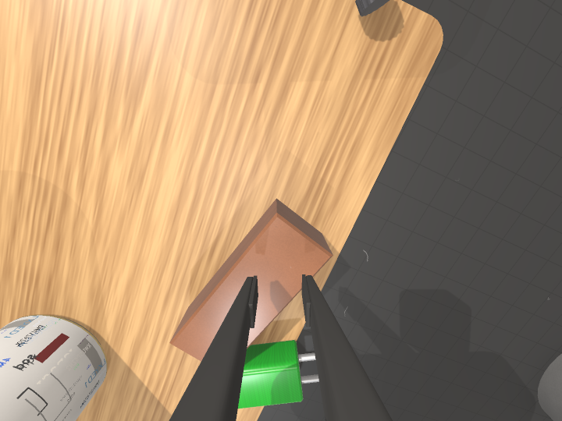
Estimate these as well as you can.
In this image, the depth of the charger at pixel [273, 374] is roughly 156 mm.
Between the spot at [510, 397] and the spot at [283, 139], the one that comes first in depth is the spot at [283, 139].
The range from the camera to the block at pixel [274, 268] is 124 mm.
The estimated depth of the spot at [386, 367] from the camera is 187 mm.
